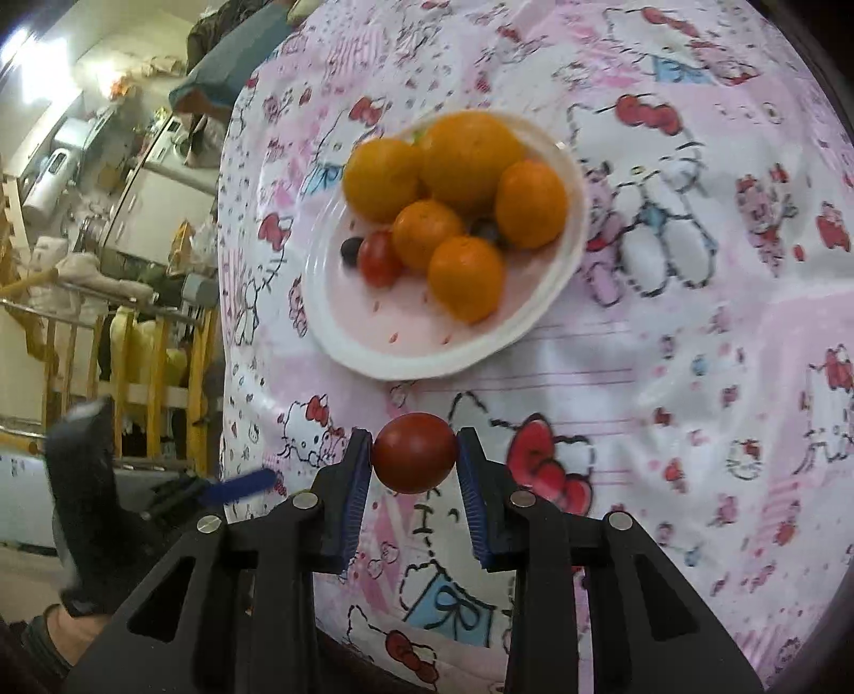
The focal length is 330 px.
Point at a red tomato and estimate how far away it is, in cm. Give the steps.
Position in the image: (414, 451)
Edge pixels: (379, 480), (448, 425)
Span in the image = √((448 - 379)² + (480 - 425)²) = 88 px
Physical span ≈ 3.3 cm
Depth = focal length × physical span / span in the image = 330 × 3.3 / 88 = 12.4 cm
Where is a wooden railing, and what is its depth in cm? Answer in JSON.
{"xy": [156, 385], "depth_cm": 120.5}
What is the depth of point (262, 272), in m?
0.274
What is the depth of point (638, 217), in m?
0.121
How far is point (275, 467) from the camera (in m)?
0.237
